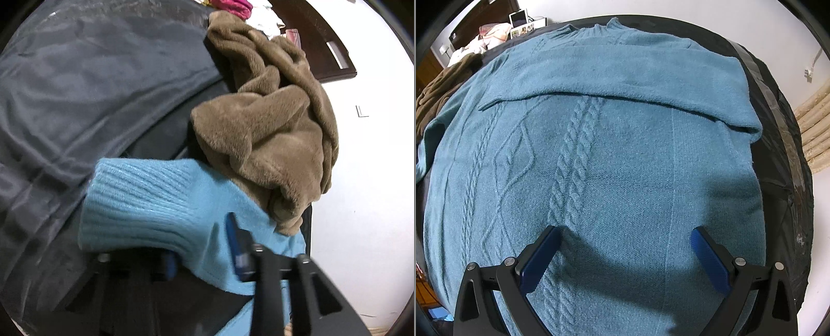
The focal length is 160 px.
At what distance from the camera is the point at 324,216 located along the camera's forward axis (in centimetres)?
82.3

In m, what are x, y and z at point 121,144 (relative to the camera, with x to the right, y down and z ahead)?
(-0.064, -0.025, 0.109)

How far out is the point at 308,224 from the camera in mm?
468

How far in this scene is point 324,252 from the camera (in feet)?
2.523

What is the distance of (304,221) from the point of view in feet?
1.398

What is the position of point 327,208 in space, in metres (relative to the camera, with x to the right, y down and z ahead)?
(0.819, 0.208, 0.807)

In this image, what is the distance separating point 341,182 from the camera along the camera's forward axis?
0.735 metres

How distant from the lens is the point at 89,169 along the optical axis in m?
0.095

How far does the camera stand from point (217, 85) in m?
0.190

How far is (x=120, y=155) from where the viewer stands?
109 mm

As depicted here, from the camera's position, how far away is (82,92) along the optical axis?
0.088 metres
